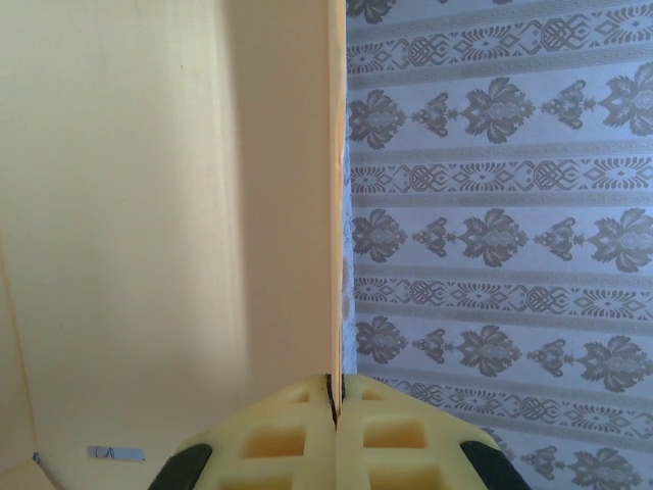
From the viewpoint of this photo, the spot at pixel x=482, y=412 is 20.0 in away.
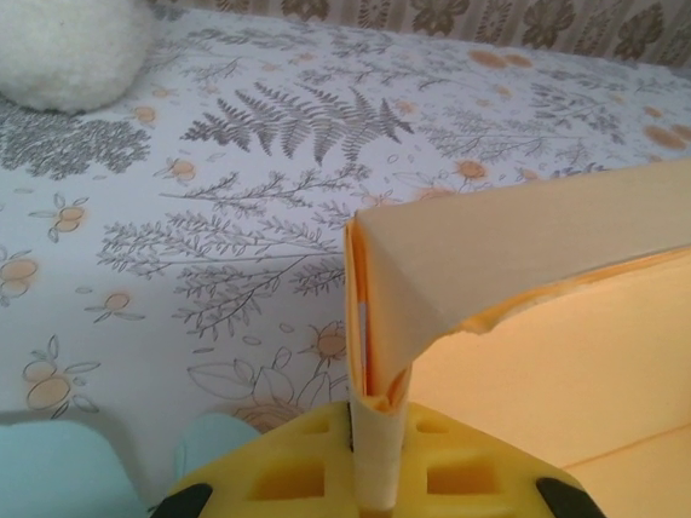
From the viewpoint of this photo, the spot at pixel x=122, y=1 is 9.8 in away.
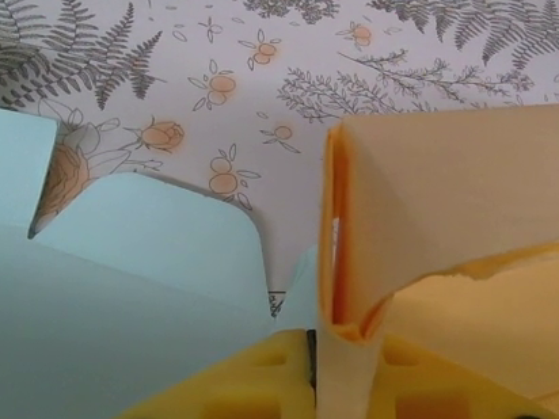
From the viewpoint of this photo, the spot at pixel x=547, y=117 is 2.9 in away.
